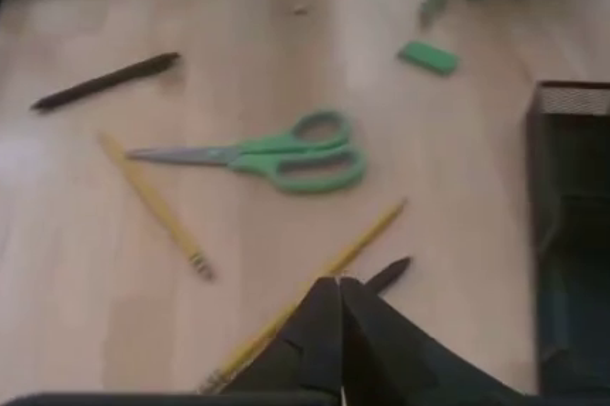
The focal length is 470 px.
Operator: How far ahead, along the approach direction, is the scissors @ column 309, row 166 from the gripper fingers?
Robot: The approach-axis offset between the TCP and the scissors @ column 309, row 166 is 0.249 m.
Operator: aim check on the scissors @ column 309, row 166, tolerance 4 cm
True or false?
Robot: true
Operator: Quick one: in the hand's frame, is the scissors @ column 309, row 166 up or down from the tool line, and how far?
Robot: In the end effector's frame, the vertical correction needed to align with the scissors @ column 309, row 166 is 0.022 m down.
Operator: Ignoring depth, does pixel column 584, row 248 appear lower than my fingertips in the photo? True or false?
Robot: False.
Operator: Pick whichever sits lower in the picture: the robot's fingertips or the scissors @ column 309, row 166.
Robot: In the picture, the robot's fingertips appear lower than the scissors @ column 309, row 166.
